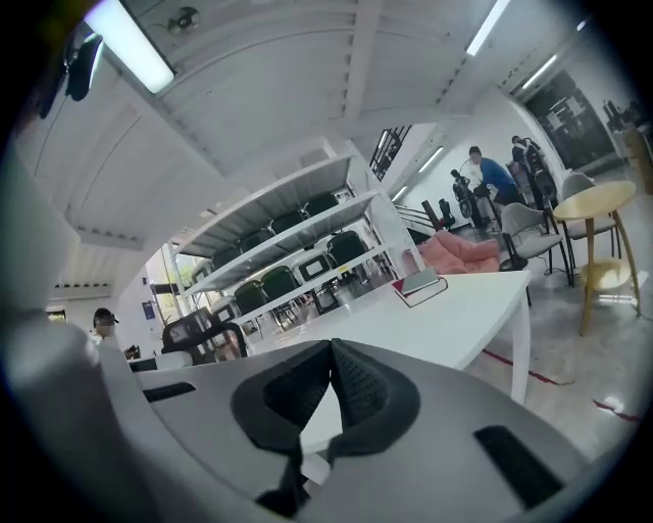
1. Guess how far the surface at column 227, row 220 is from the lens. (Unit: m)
Around 1.246 m.
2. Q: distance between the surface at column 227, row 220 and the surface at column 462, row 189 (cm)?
My estimate is 496.6 cm.
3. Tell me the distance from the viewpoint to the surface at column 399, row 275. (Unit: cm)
Approximately 172.1 cm.
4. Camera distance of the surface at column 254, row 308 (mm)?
Around 1286 mm.
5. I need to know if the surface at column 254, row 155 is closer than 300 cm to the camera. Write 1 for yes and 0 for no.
1
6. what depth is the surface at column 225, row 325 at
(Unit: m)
Roughly 0.771 m from the viewpoint.
